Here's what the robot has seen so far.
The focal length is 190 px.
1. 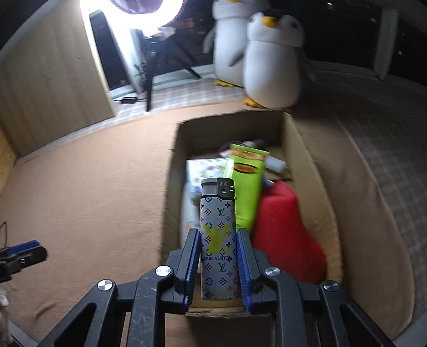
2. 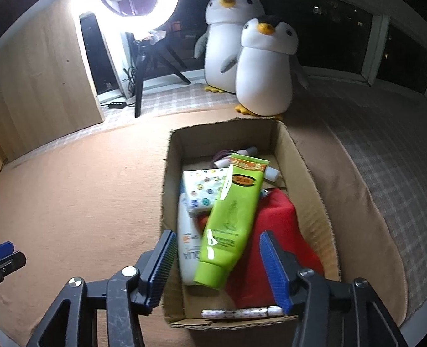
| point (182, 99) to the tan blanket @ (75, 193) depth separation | 17 cm. |
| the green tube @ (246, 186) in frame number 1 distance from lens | 20 cm. |
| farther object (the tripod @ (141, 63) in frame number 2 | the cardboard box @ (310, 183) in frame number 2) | The tripod. |
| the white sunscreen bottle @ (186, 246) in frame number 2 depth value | 21 cm. |
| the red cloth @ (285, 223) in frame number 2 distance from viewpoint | 18 cm. |
